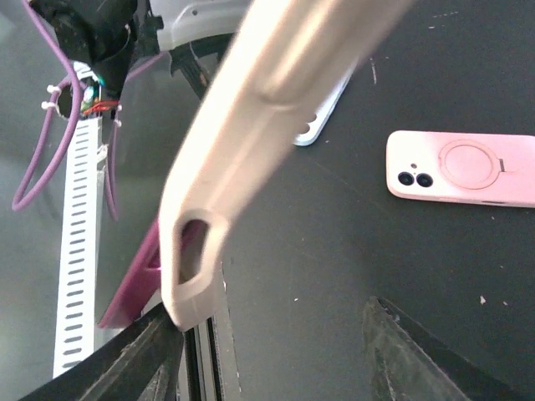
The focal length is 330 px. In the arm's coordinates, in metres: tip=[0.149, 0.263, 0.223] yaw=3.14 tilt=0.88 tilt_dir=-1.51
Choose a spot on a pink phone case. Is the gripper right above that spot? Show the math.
Pink phone case: at (487, 169)
Spot straight below the gripper: (292, 338)
Error right in the picture ≈ 0.196 m
Error up in the picture ≈ 0.151 m
Picture right, in the arm's axes = (cos(yaw), sin(yaw)) = (cos(3.14), sin(3.14)) = (-1.000, 0.002)
Picture up, in the arm's axes = (-sin(yaw), cos(yaw)) = (-0.002, -1.000)
Move = error right · picture right + error up · picture up = 0.196 · (-1.000, 0.002) + 0.151 · (-0.002, -1.000) = (-0.196, -0.151) m
New position = tip + move = (0.149, 0.263) + (-0.196, -0.151) = (-0.047, 0.112) m
Distance to move = √((-0.196)² + (-0.151)²) = 0.247 m
Lined up (within 0.02 m)? 0.247 ≥ 0.02, so no
